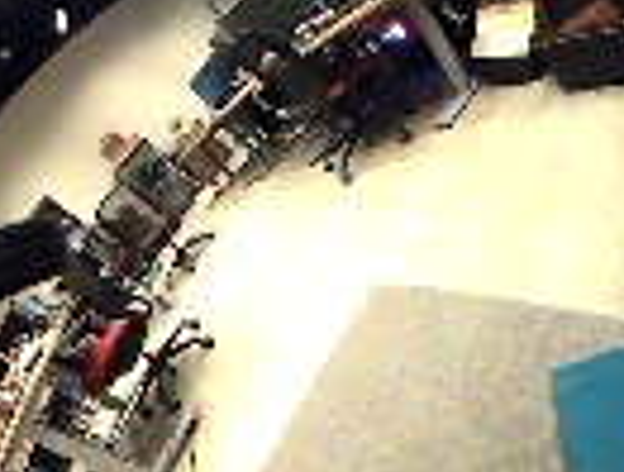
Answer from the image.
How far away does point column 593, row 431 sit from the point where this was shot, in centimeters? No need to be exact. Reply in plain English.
The range from the camera to point column 593, row 431 is 12 centimeters.
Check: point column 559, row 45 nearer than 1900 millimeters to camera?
Yes
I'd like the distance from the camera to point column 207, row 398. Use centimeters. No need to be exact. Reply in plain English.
Looking through the camera, point column 207, row 398 is about 152 centimeters away.
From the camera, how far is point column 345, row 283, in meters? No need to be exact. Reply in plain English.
In this image, the depth of point column 345, row 283 is roughly 1.35 meters.
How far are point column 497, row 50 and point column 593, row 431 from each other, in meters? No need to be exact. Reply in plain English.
Point column 593, row 431 lies at a distance from point column 497, row 50 of about 1.76 meters.
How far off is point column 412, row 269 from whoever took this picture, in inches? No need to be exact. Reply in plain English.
Along the camera's viewing axis, point column 412, row 269 is 46 inches out.
